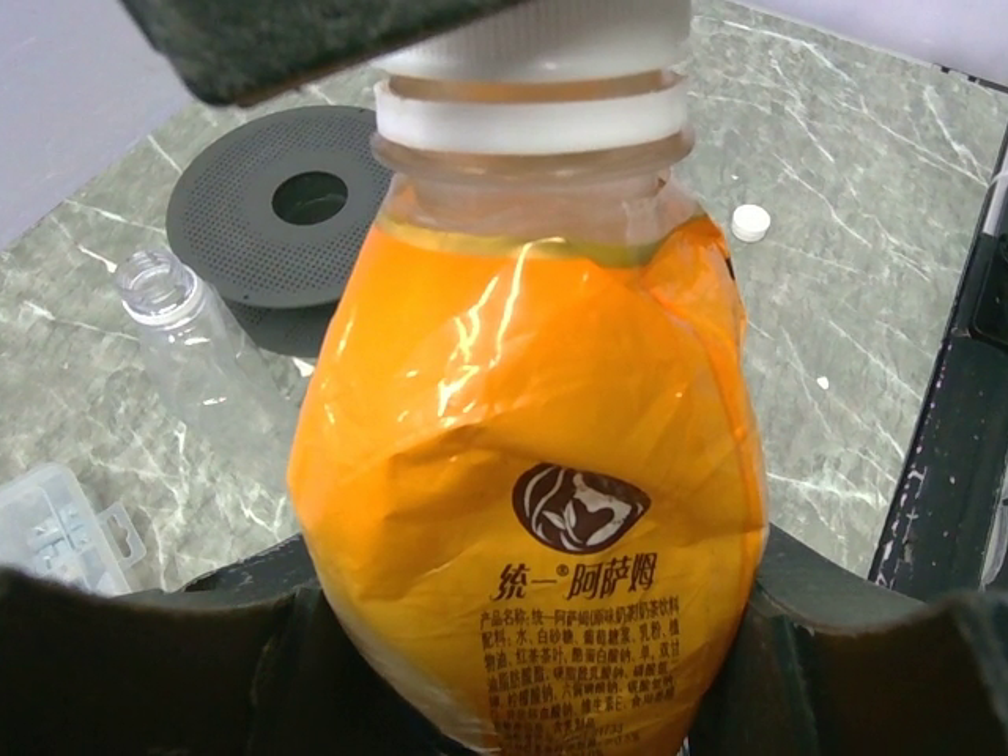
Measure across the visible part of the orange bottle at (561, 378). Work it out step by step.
Real size ≈ 4.3 cm
Opposite edges: (312, 378), (741, 378)
Size in pixels = 741 - 312 = 429 px
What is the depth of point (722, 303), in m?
0.072
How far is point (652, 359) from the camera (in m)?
0.063
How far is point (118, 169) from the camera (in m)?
0.595
